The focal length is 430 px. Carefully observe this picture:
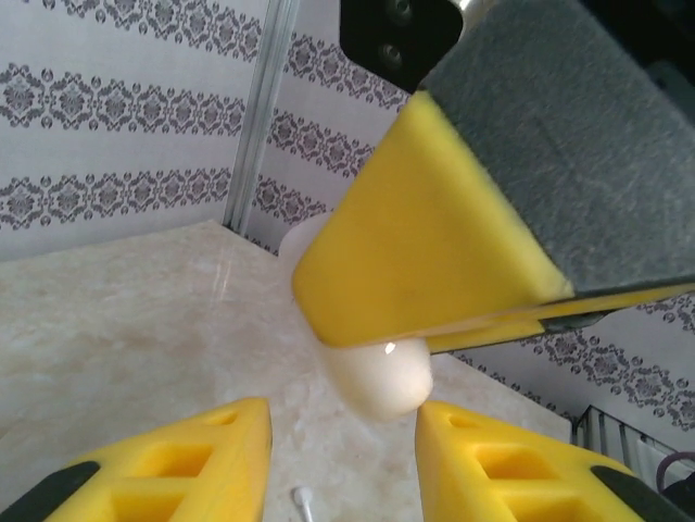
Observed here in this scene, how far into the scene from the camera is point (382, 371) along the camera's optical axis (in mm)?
77

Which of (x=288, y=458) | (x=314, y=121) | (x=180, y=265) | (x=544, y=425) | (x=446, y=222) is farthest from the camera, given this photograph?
(x=314, y=121)

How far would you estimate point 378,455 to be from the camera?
444 millimetres

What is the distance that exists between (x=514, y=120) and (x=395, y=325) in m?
0.04

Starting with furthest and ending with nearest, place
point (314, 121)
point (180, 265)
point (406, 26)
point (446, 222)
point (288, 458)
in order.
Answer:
point (314, 121), point (180, 265), point (288, 458), point (406, 26), point (446, 222)

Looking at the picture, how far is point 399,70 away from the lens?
0.14 metres

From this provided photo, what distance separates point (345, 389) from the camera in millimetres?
80

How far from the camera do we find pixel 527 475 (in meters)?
0.07

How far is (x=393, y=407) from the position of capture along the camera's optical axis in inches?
3.15

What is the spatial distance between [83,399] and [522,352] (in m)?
0.61

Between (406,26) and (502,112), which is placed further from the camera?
(406,26)

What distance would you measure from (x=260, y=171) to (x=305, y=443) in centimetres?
57.8

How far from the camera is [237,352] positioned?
1.713ft

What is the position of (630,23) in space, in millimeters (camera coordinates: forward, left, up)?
(78, -53, 44)

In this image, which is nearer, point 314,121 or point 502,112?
point 502,112

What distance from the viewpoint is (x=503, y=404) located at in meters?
0.59

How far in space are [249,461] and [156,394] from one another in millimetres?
406

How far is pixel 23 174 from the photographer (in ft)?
1.73

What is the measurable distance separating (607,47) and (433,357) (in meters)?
0.62

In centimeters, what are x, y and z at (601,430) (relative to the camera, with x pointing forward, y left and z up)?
(60.8, -37.5, -23.8)

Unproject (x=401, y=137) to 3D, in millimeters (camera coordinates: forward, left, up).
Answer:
(63, -9, 19)

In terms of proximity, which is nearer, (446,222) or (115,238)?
(446,222)

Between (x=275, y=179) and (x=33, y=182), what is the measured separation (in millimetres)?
409
